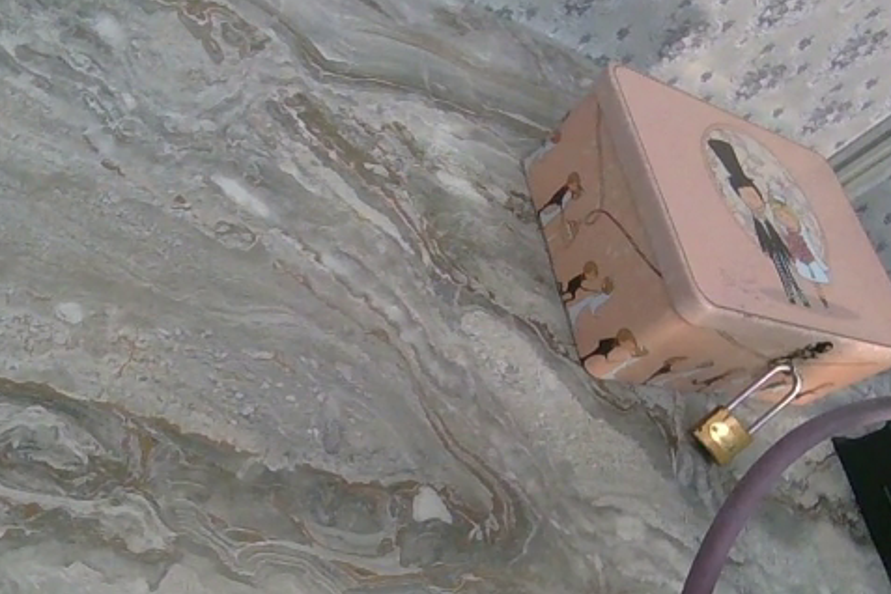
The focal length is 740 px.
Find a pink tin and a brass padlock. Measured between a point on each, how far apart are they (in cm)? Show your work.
Pink tin: pixel (716, 258), depth: about 40.0 cm
Brass padlock: pixel (720, 432), depth: about 45.2 cm
Difference across the image: about 10.1 cm
Depth difference = 45.2 - 40.0 = 5.2 cm
Total distance = sqrt(difference across the image^2 + depth difference^2) = sqrt(10.1^2 + 5.2^2) = 11.4 cm
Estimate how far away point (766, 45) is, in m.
0.677
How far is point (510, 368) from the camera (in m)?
0.410
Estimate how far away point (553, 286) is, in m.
0.462
